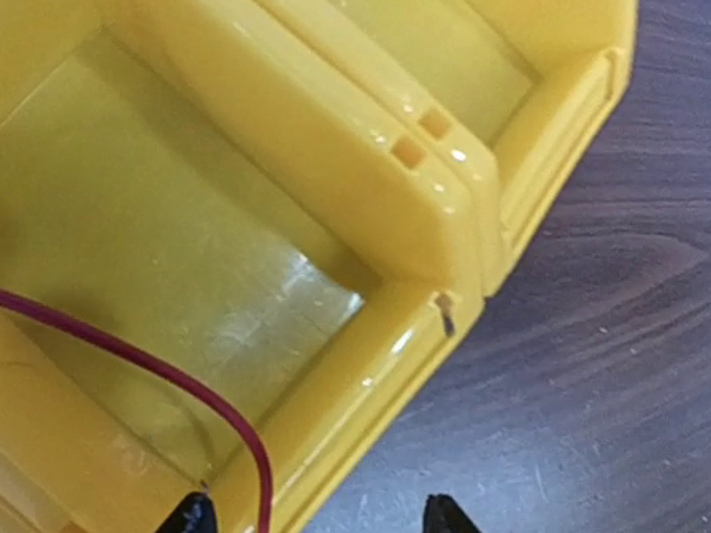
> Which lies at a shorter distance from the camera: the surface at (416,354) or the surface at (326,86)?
the surface at (326,86)
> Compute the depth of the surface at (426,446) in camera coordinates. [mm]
196 millimeters
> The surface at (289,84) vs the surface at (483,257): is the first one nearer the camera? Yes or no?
yes
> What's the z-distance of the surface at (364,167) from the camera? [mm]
128 millimeters
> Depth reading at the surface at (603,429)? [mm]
221 millimeters
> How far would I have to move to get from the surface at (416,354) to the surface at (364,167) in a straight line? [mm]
57 millimeters
